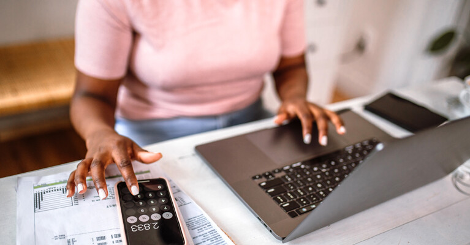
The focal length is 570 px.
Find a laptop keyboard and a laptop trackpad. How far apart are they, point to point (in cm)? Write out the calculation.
Laptop keyboard: pixel (311, 177), depth ≈ 83.9 cm
Laptop trackpad: pixel (292, 143), depth ≈ 92.7 cm
Difference in the image plane ≈ 5.1 cm
Depth difference = 92.7 − 83.9 = 8.8 cm
Straight-line distance = √(difference in the image plane² + depth difference²) = √(5.1² + 8.8²) = 10.2 cm
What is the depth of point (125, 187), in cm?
77.0
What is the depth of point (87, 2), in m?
0.93
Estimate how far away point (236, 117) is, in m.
1.14
